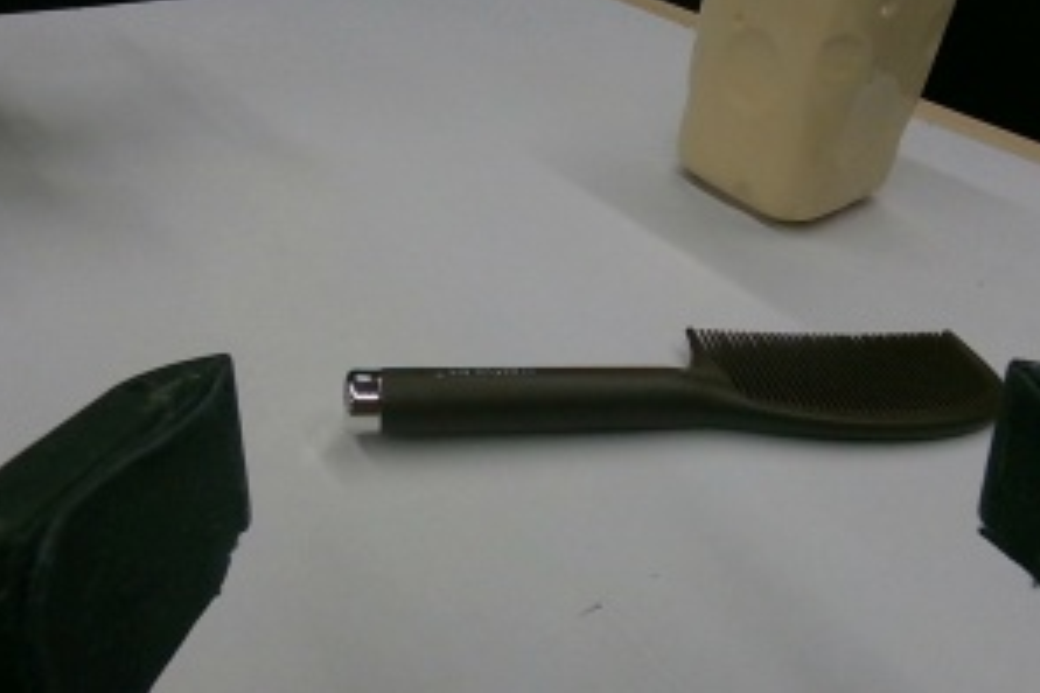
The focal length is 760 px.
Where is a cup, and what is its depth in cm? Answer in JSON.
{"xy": [821, 64], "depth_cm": 28.8}
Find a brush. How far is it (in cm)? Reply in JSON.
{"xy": [684, 390], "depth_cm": 22.9}
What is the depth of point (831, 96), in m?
0.29
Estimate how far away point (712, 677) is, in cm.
17.5
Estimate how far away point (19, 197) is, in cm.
31.6
